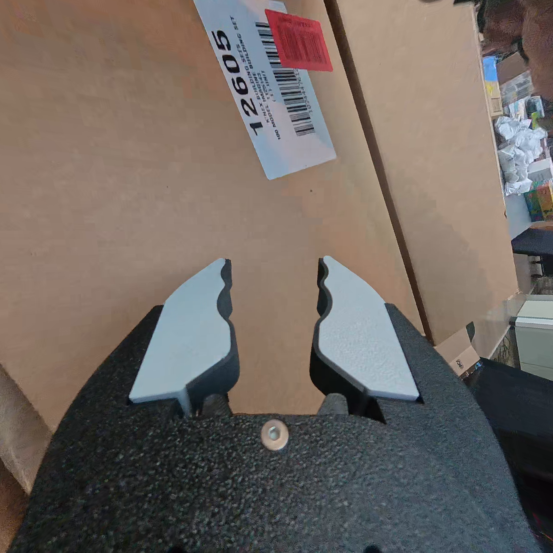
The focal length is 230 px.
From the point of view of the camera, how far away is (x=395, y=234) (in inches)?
12.38

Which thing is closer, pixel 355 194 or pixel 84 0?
pixel 84 0

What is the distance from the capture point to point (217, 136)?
0.187 metres

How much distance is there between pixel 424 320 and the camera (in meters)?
0.345

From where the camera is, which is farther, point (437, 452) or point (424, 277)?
point (424, 277)

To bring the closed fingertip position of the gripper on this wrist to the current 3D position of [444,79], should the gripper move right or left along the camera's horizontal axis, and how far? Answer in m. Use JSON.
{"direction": "right", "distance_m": 0.239}

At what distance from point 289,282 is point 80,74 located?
198mm

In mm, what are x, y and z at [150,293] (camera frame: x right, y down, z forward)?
(-85, 11, 156)

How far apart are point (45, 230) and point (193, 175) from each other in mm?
95

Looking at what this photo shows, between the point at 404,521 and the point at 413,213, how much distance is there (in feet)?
1.181

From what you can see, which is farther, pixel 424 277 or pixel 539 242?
pixel 539 242

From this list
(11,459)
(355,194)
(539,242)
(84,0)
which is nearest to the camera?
(11,459)

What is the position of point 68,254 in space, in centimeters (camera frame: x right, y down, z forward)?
(-12.0, -1.3, 13.4)

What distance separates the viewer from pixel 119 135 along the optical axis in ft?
0.492

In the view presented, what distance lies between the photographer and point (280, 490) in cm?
4.2

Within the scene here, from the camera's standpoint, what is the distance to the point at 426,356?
2.80 inches

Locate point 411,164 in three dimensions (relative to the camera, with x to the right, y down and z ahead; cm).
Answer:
(18.9, -15.6, 32.4)

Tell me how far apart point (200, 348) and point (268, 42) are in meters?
0.282

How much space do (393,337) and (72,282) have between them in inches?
6.61

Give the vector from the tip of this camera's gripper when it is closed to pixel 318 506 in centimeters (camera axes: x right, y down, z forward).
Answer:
(0.8, 4.9, -10.4)

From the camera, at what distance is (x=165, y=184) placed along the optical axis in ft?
0.539

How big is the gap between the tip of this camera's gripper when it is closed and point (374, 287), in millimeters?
192

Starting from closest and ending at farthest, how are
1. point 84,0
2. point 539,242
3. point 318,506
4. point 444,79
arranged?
1. point 318,506
2. point 84,0
3. point 444,79
4. point 539,242

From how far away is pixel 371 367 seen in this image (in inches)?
2.67

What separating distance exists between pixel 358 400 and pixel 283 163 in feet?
0.702

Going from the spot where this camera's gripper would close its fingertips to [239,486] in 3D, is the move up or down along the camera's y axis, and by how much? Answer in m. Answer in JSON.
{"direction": "down", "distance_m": 0.048}

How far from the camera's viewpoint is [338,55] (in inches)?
10.58
